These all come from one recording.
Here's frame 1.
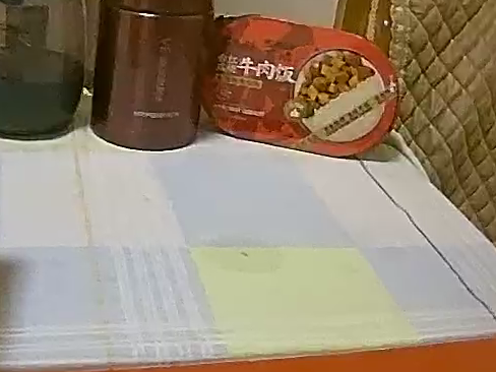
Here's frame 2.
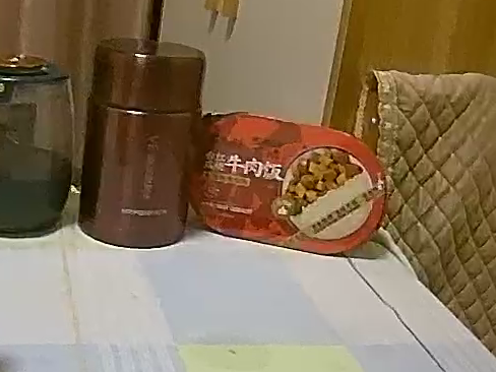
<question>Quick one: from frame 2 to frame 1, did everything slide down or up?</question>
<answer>Up.</answer>
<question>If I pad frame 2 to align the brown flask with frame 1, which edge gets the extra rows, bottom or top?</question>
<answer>Bottom.</answer>
